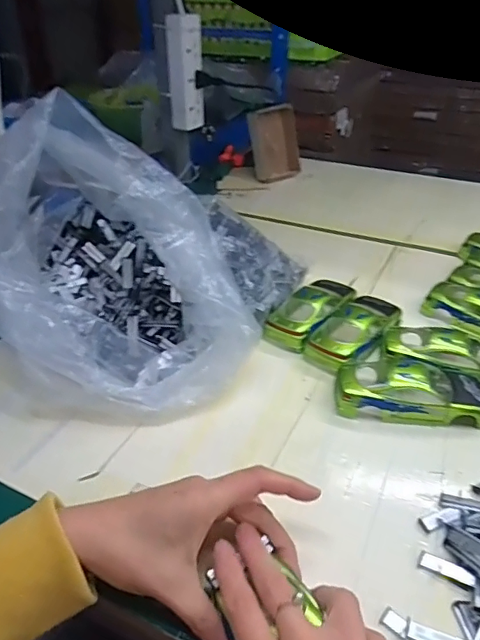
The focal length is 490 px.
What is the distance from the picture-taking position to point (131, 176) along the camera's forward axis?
0.423m

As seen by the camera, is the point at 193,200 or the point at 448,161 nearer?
the point at 193,200

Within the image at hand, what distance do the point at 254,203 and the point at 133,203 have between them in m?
0.406

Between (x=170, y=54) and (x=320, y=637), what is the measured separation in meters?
0.752

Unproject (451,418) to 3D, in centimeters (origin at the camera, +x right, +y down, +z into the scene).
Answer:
(17.3, 8.0, 40.1)

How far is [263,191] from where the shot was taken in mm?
850

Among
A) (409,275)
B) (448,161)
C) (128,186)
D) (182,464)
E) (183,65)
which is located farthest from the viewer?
(448,161)

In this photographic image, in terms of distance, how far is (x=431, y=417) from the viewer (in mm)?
403

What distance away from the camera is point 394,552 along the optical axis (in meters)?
0.318

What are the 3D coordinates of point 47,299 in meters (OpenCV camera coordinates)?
(-0.156, -0.017, 0.398)

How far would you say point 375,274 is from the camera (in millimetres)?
610

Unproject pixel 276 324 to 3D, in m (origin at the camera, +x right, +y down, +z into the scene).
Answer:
(0.037, 0.004, 0.490)

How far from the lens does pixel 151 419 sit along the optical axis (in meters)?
0.401

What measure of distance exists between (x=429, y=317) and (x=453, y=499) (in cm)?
23.5

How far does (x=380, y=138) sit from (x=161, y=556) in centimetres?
237.4

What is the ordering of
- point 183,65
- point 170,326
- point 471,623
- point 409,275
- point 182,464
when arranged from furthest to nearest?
point 183,65, point 409,275, point 170,326, point 182,464, point 471,623

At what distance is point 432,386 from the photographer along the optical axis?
1.315 feet

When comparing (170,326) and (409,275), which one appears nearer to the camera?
(170,326)

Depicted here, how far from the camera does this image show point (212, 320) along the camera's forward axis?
44.1cm

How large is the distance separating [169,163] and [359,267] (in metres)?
0.406

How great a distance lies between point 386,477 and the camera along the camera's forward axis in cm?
36.8

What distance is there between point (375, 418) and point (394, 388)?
3.2cm

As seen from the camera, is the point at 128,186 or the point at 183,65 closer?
the point at 128,186
